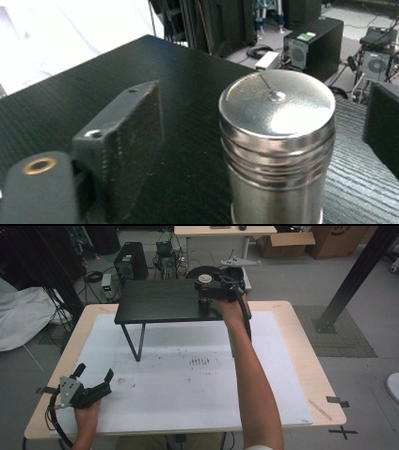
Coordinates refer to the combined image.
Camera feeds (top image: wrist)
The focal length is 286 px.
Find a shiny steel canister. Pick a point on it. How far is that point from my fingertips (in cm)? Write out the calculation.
Where the fingertips would meet: pixel (260, 98), depth ≈ 11.2 cm
Shiny steel canister: pixel (276, 147), depth ≈ 8.6 cm
Forward = object depth − fingertip depth = 8.6 − 11.2 = -2.6 cm
Right of the fingertips ≈ 0.3 cm
Down from the fingertips ≈ 1.3 cm
Distance = √(forward² + right² + down²) = √((-2.6)² + 0.3² + 1.3²) = 2.9 cm
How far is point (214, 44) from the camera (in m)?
1.996
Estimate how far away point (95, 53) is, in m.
1.729
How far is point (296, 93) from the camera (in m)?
0.102
